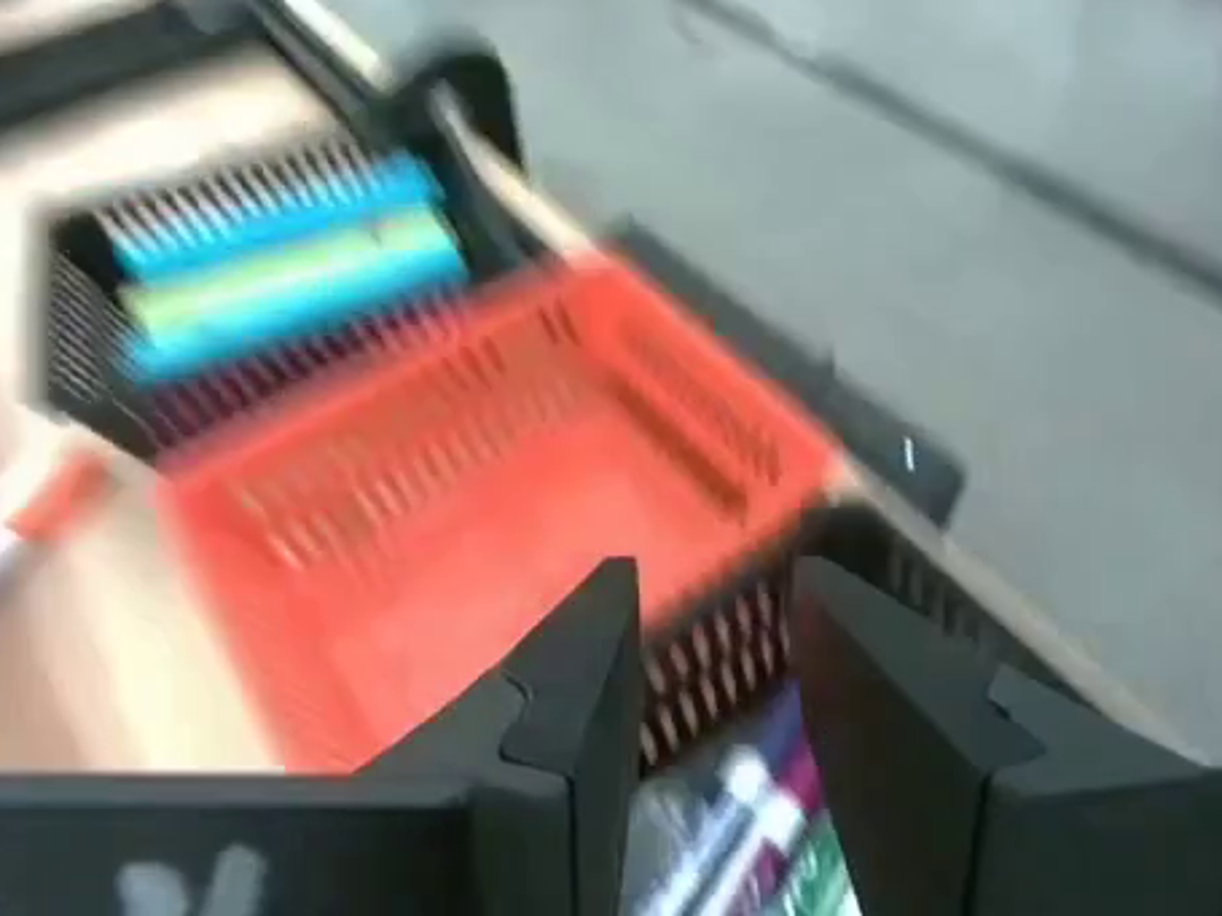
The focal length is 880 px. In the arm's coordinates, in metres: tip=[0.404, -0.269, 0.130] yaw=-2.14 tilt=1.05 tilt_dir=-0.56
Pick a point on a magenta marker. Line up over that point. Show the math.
Magenta marker: pixel (750, 874)
Where the gripper would land: (681, 851)
Error right in the image ≈ 0.015 m
Error up in the image ≈ -0.006 m
Image right, in the arm's axes = (cos(yaw), sin(yaw)) = (cos(-2.14), sin(-2.14)) = (-0.539, -0.842)
Image up, in the arm's axes = (-sin(yaw), cos(yaw)) = (0.842, -0.539)
Move = error right × image right + error up × image up = 0.015 × (-0.539, -0.842) + (-0.006) × (0.842, -0.539) = (-0.013, -0.009) m
Target = tip + move = (0.404, -0.269) + (-0.013, -0.009) = (0.391, -0.278) m
Distance to move = √((-0.013)² + (-0.009)²) = 0.016 m
Lined up to begin with (within 0.02 m)? 0.016 < 0.02, so yes
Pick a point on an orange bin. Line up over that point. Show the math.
Orange bin: pixel (398, 514)
Where the gripper would land: (681, 851)
Error right in the image ≈ -0.088 m
Error up in the image ≈ 0.106 m
Image right, in the arm's axes = (cos(yaw), sin(yaw)) = (cos(-2.14), sin(-2.14)) = (-0.539, -0.842)
Image up, in the arm's axes = (-sin(yaw), cos(yaw)) = (0.842, -0.539)
Move = error right × image right + error up × image up = -0.088 × (-0.539, -0.842) + 0.106 × (0.842, -0.539) = (0.137, 0.017) m
Target = tip + move = (0.404, -0.269) + (0.137, 0.017) = (0.541, -0.252) m
Distance to move = √(0.137² + 0.017²) = 0.138 m
Lined up to begin with (within 0.02 m)? 0.138 ≥ 0.02, so no
